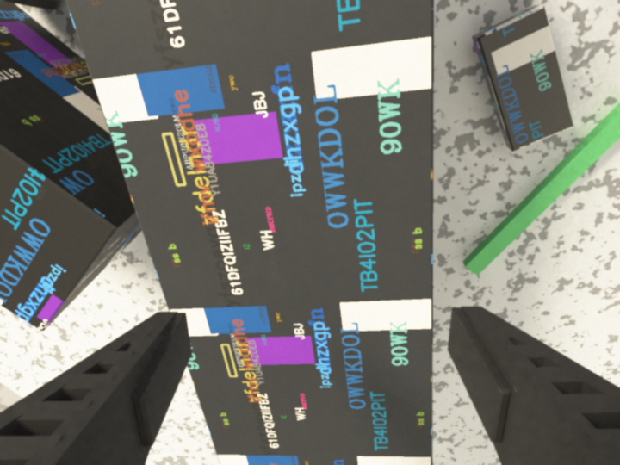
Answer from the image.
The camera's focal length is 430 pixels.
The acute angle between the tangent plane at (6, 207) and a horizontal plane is 0°.
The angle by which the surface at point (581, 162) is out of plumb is 90°.
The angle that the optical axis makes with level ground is 62°.
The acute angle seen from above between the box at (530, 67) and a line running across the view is 63°.
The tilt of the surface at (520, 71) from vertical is 90°.
